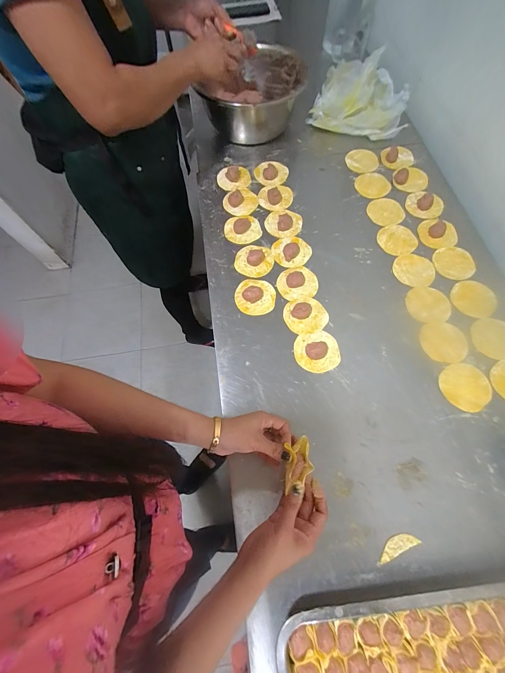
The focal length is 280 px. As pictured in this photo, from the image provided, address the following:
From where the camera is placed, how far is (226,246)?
0.623 m

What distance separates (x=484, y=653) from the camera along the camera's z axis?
1.109 ft

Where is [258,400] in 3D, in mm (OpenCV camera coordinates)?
(11, 112, 492)

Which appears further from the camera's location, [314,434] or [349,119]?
[349,119]

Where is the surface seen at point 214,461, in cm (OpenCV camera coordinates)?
(-15.1, 50.2, 113.3)

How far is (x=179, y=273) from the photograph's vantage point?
2.943 ft

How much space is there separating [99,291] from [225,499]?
1.163 metres

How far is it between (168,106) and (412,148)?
23.82 inches

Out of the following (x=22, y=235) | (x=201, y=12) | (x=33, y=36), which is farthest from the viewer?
(x=22, y=235)

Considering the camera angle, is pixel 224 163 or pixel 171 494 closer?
pixel 171 494

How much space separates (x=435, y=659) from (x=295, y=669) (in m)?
0.167

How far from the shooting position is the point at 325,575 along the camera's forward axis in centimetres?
39.4

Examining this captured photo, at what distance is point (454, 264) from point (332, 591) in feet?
2.026

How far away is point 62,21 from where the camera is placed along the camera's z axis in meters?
0.359

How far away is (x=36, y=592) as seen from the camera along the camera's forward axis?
15.9cm

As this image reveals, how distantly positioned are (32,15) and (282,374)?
616 millimetres

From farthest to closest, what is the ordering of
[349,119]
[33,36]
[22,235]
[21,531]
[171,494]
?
[22,235] > [349,119] > [33,36] > [171,494] > [21,531]

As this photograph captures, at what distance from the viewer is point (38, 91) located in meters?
0.509

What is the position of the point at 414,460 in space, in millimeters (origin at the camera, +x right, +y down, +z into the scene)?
(258, 197, 450)

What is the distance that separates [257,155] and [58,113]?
1.423ft

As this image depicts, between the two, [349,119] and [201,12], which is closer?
[201,12]

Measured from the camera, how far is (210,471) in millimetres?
1126

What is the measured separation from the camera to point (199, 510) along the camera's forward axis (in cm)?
110.6
